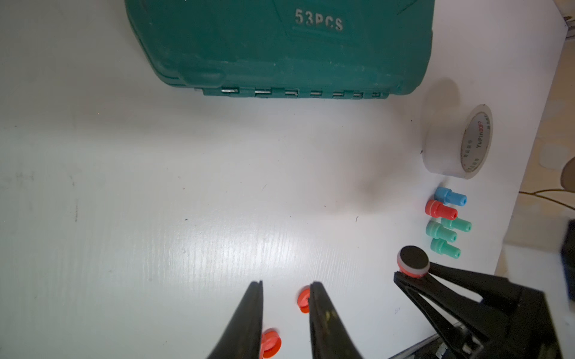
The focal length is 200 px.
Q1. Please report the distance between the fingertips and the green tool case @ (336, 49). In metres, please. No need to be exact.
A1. 0.15

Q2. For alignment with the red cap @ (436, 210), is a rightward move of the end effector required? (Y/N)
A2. Y.

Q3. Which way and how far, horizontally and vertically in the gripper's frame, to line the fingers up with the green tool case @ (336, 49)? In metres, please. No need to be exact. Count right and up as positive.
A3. 0.04, 0.10

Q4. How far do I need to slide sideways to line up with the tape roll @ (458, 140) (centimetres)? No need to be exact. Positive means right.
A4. 23

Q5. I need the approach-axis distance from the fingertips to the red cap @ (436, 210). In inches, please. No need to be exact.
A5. 8

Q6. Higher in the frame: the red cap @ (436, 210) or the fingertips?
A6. The red cap @ (436, 210).

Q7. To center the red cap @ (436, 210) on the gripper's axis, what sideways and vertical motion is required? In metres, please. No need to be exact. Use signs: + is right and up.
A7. 0.24, -0.10

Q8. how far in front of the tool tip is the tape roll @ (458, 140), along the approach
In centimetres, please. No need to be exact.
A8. 20

